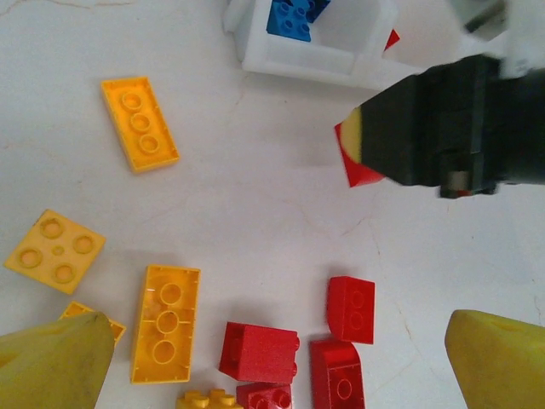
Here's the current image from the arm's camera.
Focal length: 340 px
Input: how much sideways and how much vertical for the gripper to target the red lego at (258, 354)
Output: I'd say 0.011m left and 0.099m down.
Input: Which direction, left or right, aligns the end effector with the yellow brick at (55, 253)?
Output: Looks like left.
Input: How far must I push the gripper forward so the fingertips line up with the yellow brick at (55, 253)?
Output: Approx. 0.064m.
Input: How much farther forward along the tool axis is the red lego at (258, 354) than the fingertips?
Output: About 0.075m.
